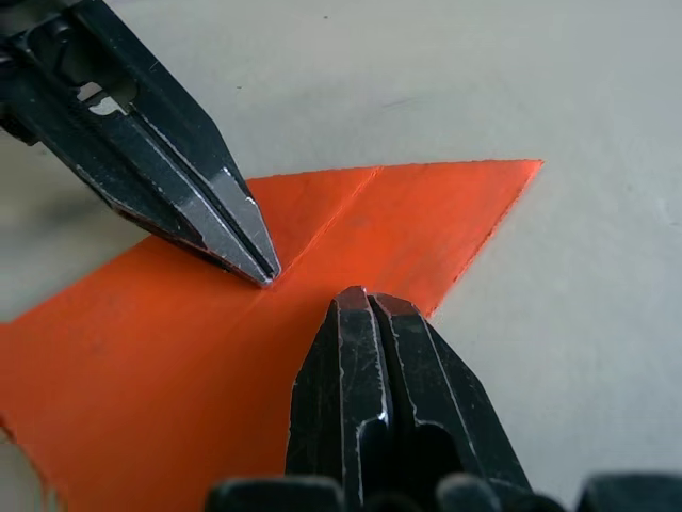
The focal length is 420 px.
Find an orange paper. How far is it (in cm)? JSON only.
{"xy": [145, 381], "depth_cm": 9.5}
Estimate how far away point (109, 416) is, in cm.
9.0
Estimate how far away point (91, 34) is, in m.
0.096
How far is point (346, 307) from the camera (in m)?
0.082
